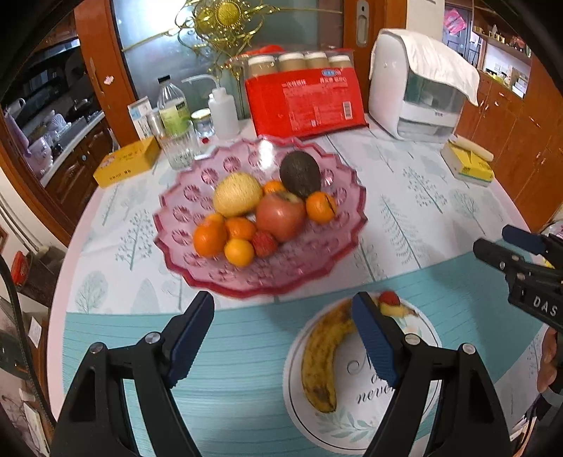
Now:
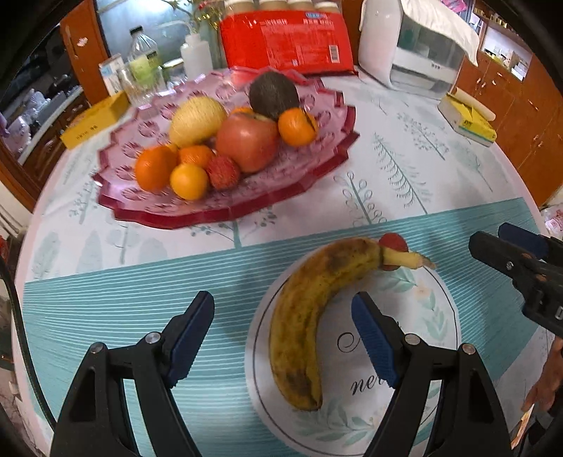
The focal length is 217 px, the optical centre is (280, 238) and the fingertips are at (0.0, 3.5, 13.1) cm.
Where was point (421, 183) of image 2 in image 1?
[418, 240]
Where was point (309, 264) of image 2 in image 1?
[329, 317]
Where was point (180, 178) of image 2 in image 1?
[233, 250]
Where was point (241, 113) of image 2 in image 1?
[276, 194]
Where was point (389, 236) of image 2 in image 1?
[386, 293]
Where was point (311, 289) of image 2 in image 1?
[330, 333]
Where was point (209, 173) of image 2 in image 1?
[254, 246]
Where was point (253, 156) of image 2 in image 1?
[287, 231]
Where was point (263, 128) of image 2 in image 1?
[294, 209]
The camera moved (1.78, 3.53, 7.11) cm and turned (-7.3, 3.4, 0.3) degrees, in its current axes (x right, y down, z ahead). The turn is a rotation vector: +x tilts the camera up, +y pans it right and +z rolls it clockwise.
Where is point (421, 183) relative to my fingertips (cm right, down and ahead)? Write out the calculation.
Match in image 1: (418, 240)
Lens distortion: too large to triangulate
Depth: about 22.7 cm
Right of the camera: about 18.0 cm
Down from the camera: about -7.0 cm
Offset = (right, down, depth) - fingertips = (18.0, -7.0, 22.7) - (0.0, 3.5, 13.1) = (18.0, -10.5, 9.6) cm
Would the fingertips close on that exact spot? no
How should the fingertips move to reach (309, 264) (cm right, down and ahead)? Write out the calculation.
Match in image 1: (329, 317)
Lens distortion: too large to triangulate
Depth: about 15.2 cm
Right of the camera = (x - centre x) * depth / focal length = (309 - 280) * 15.2 / 217 = 2.0 cm
Down from the camera = (y - centre y) * depth / focal length = (264 - 238) * 15.2 / 217 = 1.8 cm
Offset = (right, down, depth) - fingertips = (2.0, 1.8, 15.2) - (0.0, 3.5, 13.1) = (2.0, -1.7, 2.1) cm
Would the fingertips close on that exact spot? no
